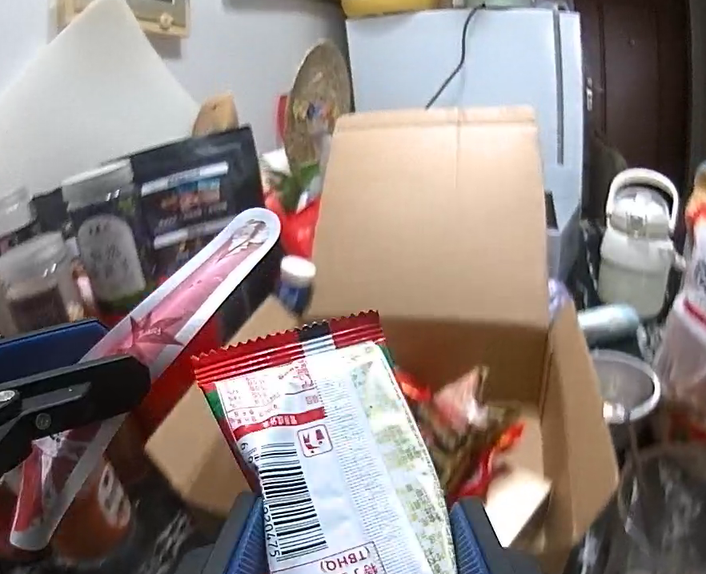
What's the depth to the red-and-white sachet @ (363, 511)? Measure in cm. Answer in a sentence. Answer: Relative to the camera, the red-and-white sachet @ (363, 511) sits at a depth of 10.6 cm.
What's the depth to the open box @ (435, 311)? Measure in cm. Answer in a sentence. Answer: Relative to the camera, the open box @ (435, 311) sits at a depth of 44.3 cm.
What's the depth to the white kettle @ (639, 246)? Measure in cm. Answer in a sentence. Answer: Relative to the camera, the white kettle @ (639, 246) sits at a depth of 53.9 cm.
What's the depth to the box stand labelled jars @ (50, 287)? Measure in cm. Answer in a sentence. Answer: Relative to the camera, the box stand labelled jars @ (50, 287) sits at a depth of 30.8 cm.
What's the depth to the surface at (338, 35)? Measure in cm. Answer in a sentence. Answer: Relative to the camera, the surface at (338, 35) sits at a depth of 116.5 cm.
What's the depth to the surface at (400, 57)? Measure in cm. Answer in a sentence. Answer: Relative to the camera, the surface at (400, 57) sits at a depth of 100.9 cm.
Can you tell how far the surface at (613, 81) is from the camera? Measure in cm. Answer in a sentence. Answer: The surface at (613, 81) has a depth from the camera of 312.7 cm.
